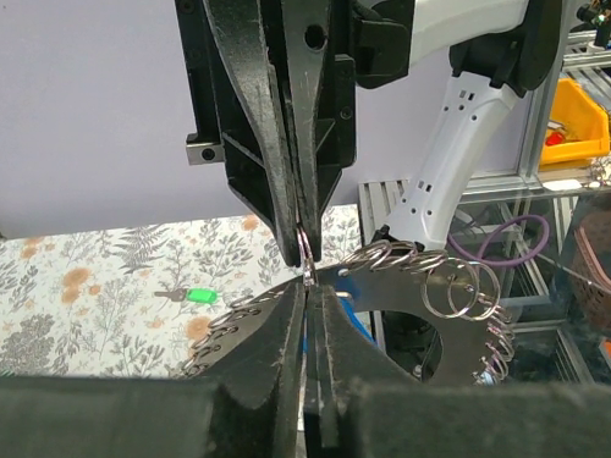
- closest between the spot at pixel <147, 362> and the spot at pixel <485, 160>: the spot at pixel <147, 362>
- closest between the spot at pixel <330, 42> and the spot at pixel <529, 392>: the spot at pixel <529, 392>
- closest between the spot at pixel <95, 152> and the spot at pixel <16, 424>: the spot at pixel <16, 424>
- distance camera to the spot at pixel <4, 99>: 0.771m
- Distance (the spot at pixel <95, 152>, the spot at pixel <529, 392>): 0.900m
